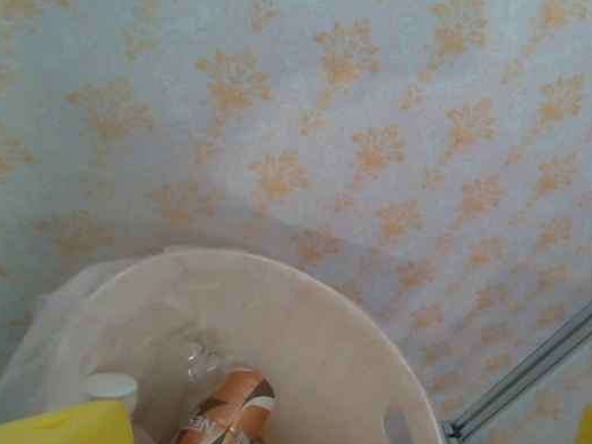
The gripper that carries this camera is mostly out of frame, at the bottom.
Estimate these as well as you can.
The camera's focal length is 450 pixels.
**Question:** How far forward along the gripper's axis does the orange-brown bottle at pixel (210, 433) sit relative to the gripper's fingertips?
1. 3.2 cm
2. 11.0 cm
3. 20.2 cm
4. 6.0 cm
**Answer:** 3

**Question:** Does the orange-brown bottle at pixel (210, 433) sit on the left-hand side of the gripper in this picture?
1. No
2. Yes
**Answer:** 2

